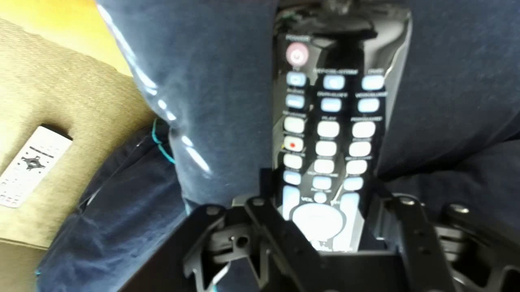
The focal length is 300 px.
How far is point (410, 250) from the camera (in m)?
0.09
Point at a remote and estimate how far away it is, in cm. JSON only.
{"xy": [342, 39], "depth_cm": 10.6}
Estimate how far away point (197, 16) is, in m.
0.20
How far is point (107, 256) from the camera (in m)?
0.52
